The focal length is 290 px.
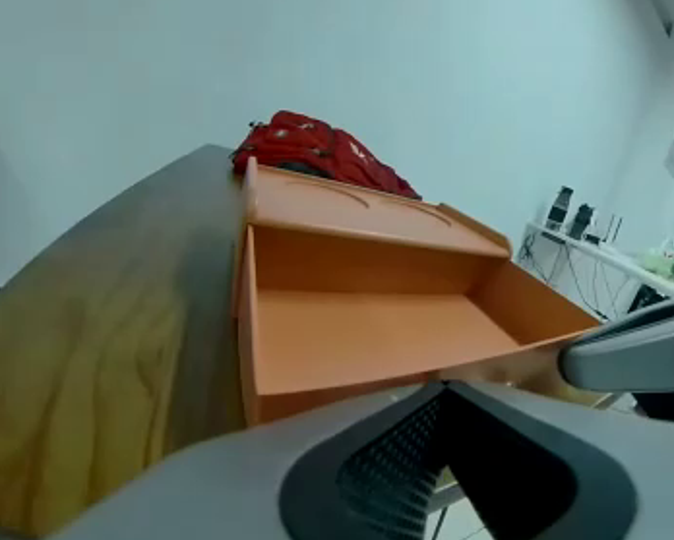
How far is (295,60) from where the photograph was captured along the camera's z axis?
802mm

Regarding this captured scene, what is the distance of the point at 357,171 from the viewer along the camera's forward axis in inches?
26.25

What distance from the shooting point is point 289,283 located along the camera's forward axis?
0.699 ft

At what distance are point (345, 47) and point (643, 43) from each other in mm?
2141

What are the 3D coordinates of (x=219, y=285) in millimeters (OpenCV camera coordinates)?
(-94, 13, 241)

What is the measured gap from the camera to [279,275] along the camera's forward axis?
0.678ft

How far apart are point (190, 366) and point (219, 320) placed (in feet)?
0.145

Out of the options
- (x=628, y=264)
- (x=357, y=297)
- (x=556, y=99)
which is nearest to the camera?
(x=357, y=297)

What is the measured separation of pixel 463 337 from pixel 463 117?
1.081 metres

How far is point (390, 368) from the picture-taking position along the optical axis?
176mm

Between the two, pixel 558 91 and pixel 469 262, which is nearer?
pixel 469 262

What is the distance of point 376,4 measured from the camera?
2.438ft

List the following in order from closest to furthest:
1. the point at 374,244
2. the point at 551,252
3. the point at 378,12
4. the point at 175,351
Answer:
the point at 175,351 → the point at 374,244 → the point at 378,12 → the point at 551,252

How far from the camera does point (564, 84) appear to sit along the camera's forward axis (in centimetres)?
97.7

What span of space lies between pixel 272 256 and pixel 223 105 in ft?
2.805

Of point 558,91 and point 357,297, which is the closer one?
point 357,297

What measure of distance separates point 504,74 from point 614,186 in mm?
1406

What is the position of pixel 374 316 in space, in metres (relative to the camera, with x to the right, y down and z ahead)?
(0.027, 0.035, 0.219)

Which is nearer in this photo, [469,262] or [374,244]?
[374,244]

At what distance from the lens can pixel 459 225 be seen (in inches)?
11.90

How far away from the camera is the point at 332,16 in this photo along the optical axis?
2.455 ft

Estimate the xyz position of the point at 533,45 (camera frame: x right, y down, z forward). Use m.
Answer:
(0.790, -1.002, 0.863)

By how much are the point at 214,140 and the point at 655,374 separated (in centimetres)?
105.3
